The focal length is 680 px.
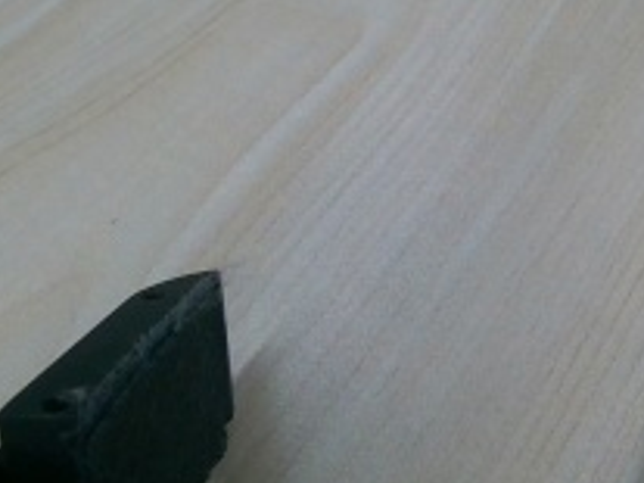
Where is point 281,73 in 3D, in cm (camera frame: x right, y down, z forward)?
(-0.7, -3.3, 14.0)

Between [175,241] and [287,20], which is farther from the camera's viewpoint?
[287,20]

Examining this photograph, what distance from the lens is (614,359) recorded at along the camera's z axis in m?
0.100

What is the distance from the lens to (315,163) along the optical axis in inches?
5.01

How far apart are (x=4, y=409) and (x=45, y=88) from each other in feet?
0.316

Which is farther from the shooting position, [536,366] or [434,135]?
[434,135]

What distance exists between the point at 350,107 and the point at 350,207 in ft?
0.075

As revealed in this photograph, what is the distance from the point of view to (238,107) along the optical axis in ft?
0.448

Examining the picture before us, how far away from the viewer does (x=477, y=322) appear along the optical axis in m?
0.107

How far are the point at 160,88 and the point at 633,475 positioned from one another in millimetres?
112

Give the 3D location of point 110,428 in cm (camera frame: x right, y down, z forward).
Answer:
(-1.9, 1.8, 6.7)

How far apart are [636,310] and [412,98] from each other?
0.059 m

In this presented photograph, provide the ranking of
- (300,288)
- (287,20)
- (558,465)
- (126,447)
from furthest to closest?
(287,20)
(300,288)
(558,465)
(126,447)

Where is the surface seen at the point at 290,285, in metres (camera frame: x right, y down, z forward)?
(-0.005, 0.007, 0.115)

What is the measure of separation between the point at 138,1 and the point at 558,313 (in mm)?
111

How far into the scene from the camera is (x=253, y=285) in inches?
4.58

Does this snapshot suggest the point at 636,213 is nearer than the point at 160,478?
No

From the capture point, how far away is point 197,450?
8.2 centimetres

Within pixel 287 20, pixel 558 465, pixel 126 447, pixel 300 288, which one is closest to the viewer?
pixel 126 447

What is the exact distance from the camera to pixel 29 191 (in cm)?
13.3

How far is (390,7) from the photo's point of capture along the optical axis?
14.5 cm

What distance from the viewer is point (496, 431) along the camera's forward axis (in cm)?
9.7

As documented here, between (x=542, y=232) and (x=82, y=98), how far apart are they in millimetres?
93
